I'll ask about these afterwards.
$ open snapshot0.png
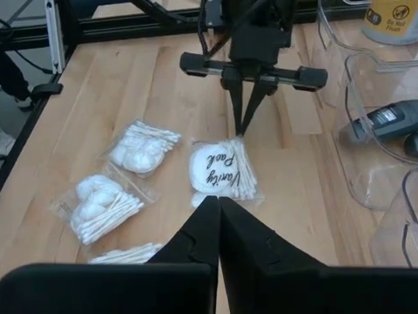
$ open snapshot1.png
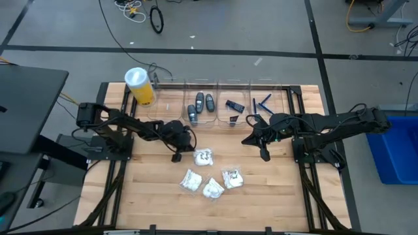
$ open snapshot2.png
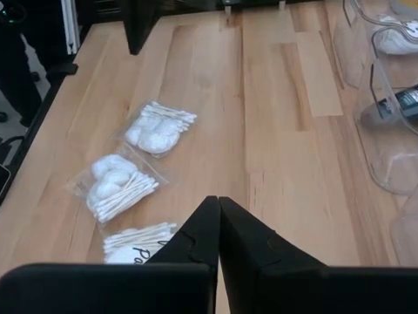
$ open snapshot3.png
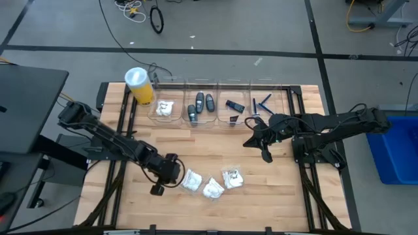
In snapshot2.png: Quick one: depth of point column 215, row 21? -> Depth: 569 mm.
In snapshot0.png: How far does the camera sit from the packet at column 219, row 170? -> Depth: 352 mm.
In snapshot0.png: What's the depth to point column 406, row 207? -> Looks like 229 mm.
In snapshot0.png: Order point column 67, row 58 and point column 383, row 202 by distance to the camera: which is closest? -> The closer one is point column 383, row 202.
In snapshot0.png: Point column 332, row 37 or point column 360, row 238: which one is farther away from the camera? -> Point column 332, row 37, by depth.
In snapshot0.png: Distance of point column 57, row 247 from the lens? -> It's 333 mm away.
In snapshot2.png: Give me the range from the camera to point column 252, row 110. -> Maybe 419 mm.
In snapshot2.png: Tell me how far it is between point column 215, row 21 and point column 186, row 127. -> Estimated: 286 mm.
